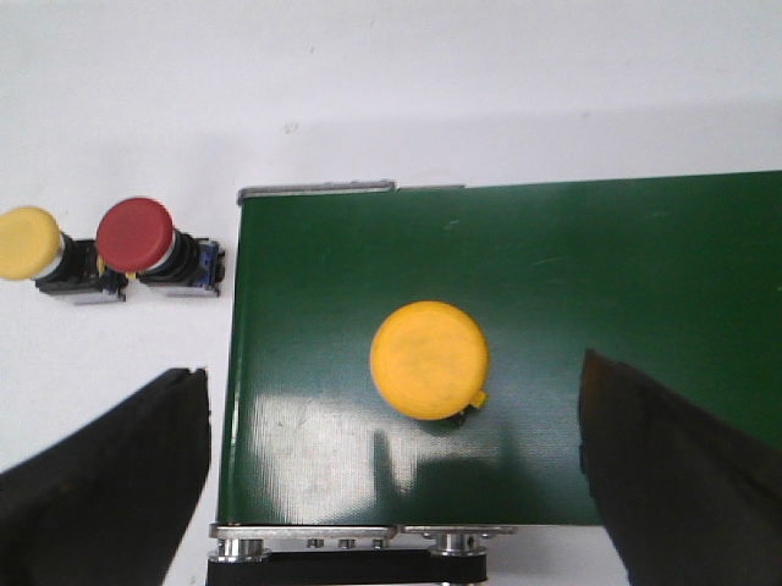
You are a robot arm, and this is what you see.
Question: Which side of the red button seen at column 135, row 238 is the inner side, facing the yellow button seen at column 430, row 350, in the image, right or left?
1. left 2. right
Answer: 2

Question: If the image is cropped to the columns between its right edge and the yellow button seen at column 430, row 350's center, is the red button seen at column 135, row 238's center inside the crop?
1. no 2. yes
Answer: 1

